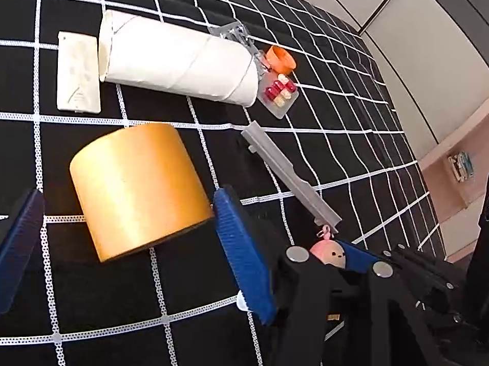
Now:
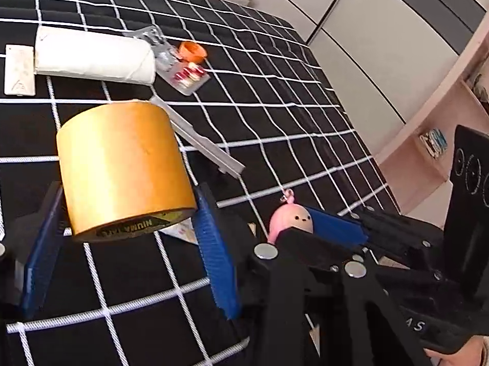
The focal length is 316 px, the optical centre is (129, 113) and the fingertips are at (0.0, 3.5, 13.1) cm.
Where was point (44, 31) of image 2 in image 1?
[112, 18]
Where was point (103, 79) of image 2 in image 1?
[191, 96]
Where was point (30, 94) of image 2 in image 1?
[94, 110]
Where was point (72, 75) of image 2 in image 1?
[154, 87]
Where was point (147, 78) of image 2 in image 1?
[249, 97]
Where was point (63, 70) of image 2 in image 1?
[144, 80]
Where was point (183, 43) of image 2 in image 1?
[271, 47]
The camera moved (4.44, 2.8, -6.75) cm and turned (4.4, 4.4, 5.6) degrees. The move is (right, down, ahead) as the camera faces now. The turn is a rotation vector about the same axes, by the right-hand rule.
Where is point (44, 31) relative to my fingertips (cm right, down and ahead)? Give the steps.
Match in image 1: (112, 18)
Lens distortion: too large to triangulate
Estimated depth ≈ 24.4 cm
Right of the camera ≈ -6.9 cm
Down from the camera ≈ -6.6 cm
From the fingertips = (right, down, depth) - fingertips = (-6.9, -6.6, 24.4) - (0.0, 3.5, 13.1) = (-6.9, -10.1, 11.3) cm
Would the fingertips close on that exact spot? no
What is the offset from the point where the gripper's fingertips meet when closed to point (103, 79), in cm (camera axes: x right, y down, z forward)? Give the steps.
Match in image 1: (191, 96)
Lens distortion: small
With the camera's turn undone = (191, 96) rotated by (-4.4, -4.4, -5.6) degrees = (165, 116)
Parallax in x = 165 - 103 = 62 px
Pixels from centre = 165 - 129 = 36 px
Depth = (focal length · move right - pixels from centre · move ahead) / parallax = (316 · 4.44 - 36 · (-6.75)) / 62 = (1403.04 - (-243)) / 62 = 1646.04 / 62 = 26.5 cm
Right of the camera = (x - centre x) · depth / focal length = (103 - 129) · 26.5 / 316 = -2.2 cm
Down from the camera = (y - centre y) · depth / focal length = (79 - 113) · 26.5 / 316 = -2.9 cm
From the fingertips = (right, down, depth) - fingertips = (-2.2, -2.9, 26.5) - (0.0, 3.5, 13.1) = (-2.2, -6.4, 13.4) cm
Would the fingertips close on that exact spot? no
